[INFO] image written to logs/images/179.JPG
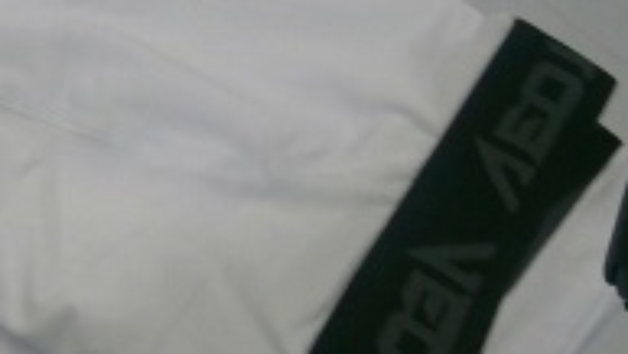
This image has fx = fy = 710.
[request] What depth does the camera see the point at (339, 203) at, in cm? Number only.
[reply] 19.5
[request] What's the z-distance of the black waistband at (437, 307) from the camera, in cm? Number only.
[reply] 17.3
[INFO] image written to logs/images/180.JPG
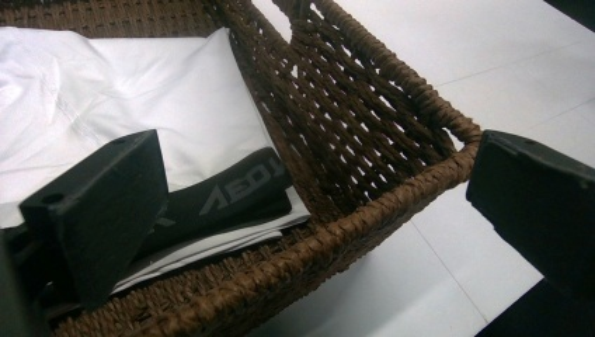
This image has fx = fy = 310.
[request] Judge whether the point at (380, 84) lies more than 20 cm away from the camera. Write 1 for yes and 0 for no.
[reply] 0
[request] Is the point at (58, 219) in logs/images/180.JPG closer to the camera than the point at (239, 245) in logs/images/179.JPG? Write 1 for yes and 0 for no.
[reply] 1
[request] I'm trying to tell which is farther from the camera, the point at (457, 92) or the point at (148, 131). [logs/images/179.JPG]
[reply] point at (457, 92)
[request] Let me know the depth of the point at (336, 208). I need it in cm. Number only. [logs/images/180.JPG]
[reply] 22.8
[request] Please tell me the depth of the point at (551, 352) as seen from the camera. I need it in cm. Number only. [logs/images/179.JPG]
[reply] 19.4
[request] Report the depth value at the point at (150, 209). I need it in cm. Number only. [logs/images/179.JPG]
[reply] 18.2
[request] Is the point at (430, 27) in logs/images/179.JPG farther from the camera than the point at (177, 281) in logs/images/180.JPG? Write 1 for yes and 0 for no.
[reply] 1
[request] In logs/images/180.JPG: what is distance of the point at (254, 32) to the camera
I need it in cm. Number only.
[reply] 25.4
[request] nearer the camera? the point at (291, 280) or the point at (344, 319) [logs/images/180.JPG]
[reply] point at (291, 280)
